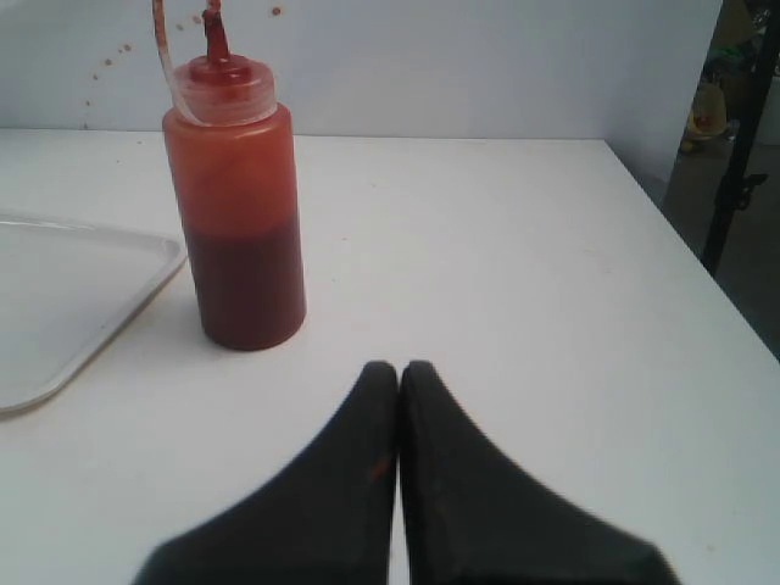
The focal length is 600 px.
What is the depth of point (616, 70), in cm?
64.0
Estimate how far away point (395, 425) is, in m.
0.096
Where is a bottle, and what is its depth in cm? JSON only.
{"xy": [237, 201], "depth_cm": 32.3}
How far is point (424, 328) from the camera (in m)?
0.407
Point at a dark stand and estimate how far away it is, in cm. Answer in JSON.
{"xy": [739, 159], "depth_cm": 74.0}
